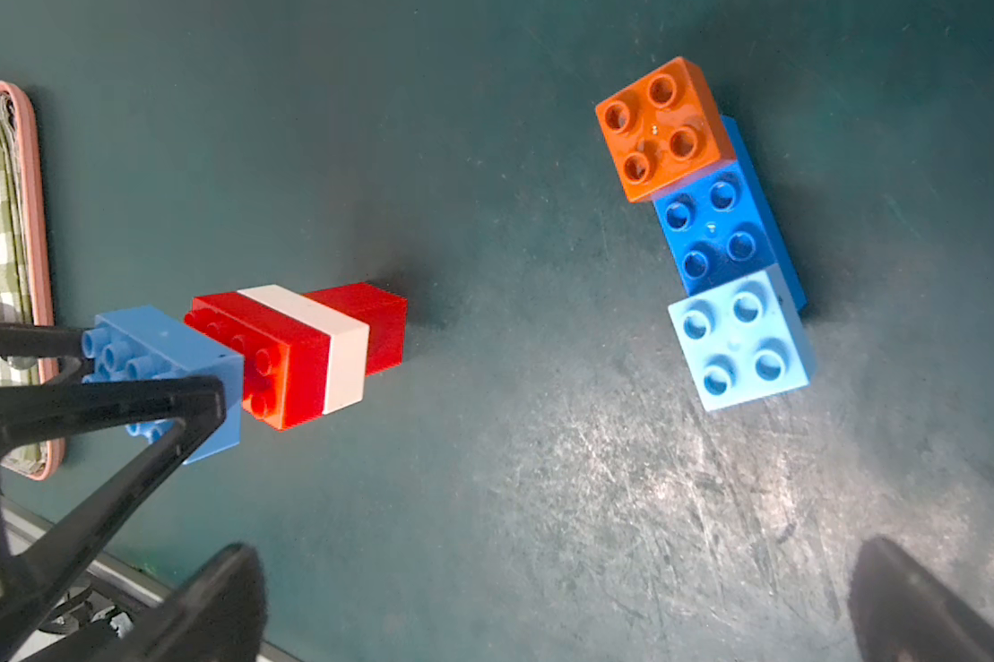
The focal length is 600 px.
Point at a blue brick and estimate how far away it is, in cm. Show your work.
Pixel: (741, 333)
Edges: (687, 362), (799, 321)
Apparent span = sqrt((799 - 687)**2 + (362 - 321)**2) = 119 px
Real span ~ 3.4 cm
Depth = focal length * real span / apparent span = 600 * 3.4 / 119 = 17.1 cm
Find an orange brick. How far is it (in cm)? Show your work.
Pixel: (664, 132)
Edges: (609, 151), (716, 106)
Apparent span = sqrt((716 - 609)**2 + (151 - 106)**2) = 116 px
Real span ~ 3.4 cm
Depth = focal length * real span / apparent span = 600 * 3.4 / 116 = 17.6 cm
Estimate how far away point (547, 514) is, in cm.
26.1
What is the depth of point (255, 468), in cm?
36.5
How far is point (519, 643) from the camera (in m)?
0.273
